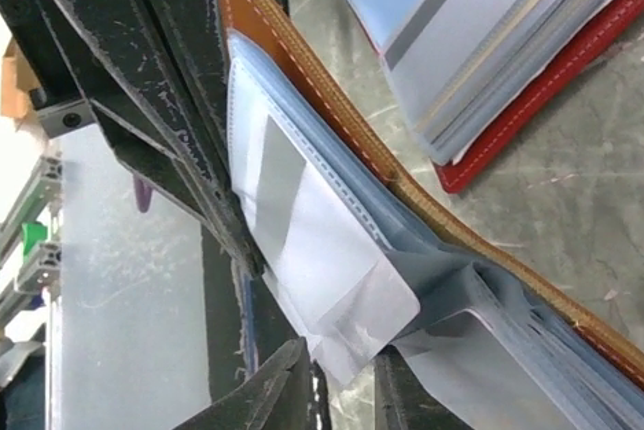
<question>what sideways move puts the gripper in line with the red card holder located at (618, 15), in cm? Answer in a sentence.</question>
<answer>The left/right displacement of the red card holder relative to the tool tip is 9.3 cm to the right.</answer>
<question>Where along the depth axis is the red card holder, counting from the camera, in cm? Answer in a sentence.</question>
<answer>The distance from the camera to the red card holder is 20.2 cm.</answer>
